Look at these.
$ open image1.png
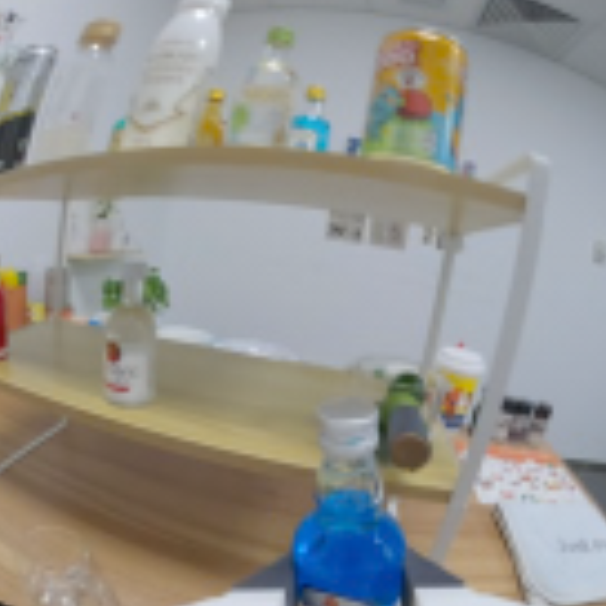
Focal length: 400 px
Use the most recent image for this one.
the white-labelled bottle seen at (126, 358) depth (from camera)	238 millimeters
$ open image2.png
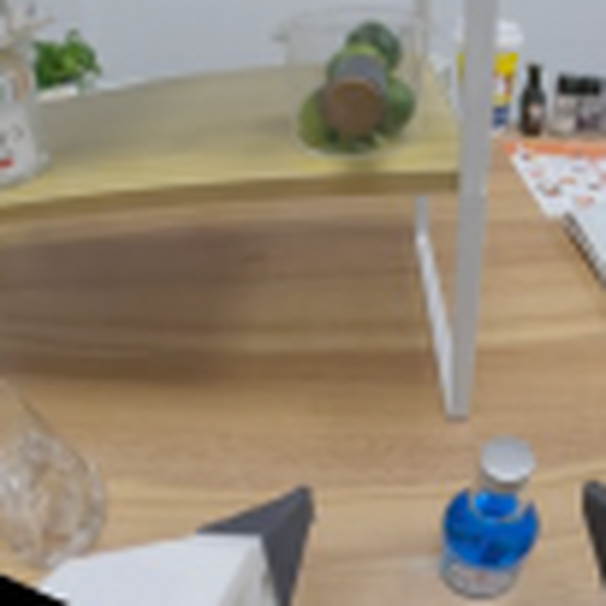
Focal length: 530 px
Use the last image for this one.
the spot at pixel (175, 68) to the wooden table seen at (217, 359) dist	1910 millimeters
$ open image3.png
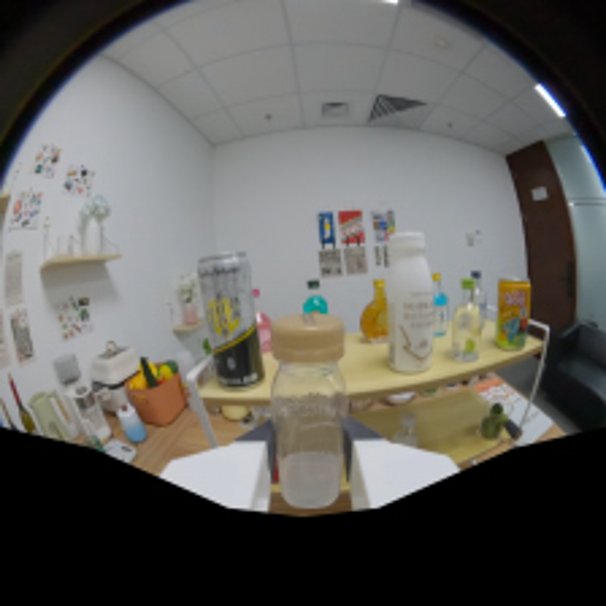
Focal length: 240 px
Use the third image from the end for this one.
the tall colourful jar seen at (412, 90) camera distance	178 millimeters
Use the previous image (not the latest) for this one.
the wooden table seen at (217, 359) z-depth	360 millimeters
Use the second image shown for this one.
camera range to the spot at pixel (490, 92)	168 millimeters
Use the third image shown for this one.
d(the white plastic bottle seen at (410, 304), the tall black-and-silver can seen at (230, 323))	175 millimeters
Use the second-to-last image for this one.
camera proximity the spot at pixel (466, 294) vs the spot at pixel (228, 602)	the spot at pixel (228, 602)
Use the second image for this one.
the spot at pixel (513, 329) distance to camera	344 millimeters
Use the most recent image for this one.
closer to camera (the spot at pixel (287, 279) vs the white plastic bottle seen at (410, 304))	the white plastic bottle seen at (410, 304)
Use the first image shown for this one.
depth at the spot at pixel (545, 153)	1774 millimeters
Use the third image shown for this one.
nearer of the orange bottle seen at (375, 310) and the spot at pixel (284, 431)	the spot at pixel (284, 431)
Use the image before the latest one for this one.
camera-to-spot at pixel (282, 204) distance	525 millimeters
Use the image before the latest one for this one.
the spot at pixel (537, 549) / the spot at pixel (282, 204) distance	402 millimeters
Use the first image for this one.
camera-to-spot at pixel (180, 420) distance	240 millimeters
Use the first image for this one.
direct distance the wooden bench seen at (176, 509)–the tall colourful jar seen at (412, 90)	423 millimeters
